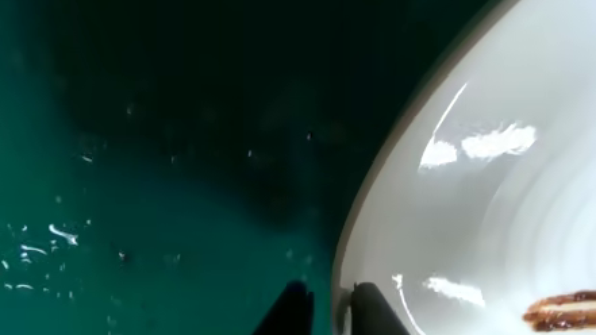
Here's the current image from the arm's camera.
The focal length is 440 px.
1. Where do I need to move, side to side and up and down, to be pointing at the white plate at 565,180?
right by 54 mm / up by 21 mm
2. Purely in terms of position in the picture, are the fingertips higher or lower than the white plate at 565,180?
lower
